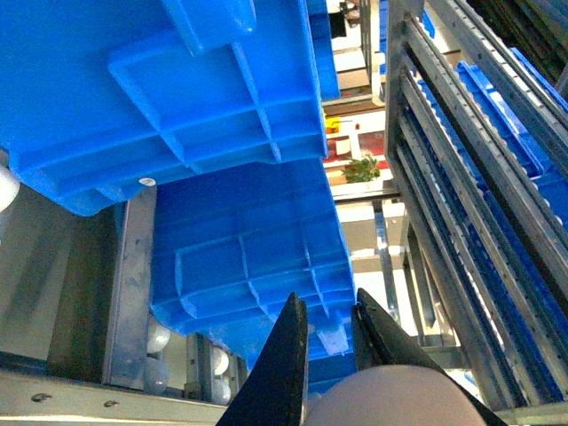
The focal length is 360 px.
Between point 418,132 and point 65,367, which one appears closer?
point 65,367

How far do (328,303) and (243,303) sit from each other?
0.074 meters

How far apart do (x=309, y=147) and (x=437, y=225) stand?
3.204ft

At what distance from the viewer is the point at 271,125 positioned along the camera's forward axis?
0.187 meters

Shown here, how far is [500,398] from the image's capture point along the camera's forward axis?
2.743 feet

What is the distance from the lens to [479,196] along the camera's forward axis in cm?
80.9

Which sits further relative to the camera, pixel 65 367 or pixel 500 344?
pixel 500 344

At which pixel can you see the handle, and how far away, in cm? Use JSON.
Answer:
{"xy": [390, 400], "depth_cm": 7.2}

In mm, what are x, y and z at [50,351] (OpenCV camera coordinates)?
(-138, 74, 200)

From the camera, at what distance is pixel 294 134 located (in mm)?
185

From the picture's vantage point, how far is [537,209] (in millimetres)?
614

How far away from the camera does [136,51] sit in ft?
0.431

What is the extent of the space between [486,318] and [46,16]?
0.990 metres

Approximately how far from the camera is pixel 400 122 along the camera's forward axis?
1219mm

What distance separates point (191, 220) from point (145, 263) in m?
0.051

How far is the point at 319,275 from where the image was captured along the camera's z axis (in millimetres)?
277

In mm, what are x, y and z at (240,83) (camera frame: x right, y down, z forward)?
(-23, -62, 158)

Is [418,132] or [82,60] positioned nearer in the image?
[82,60]
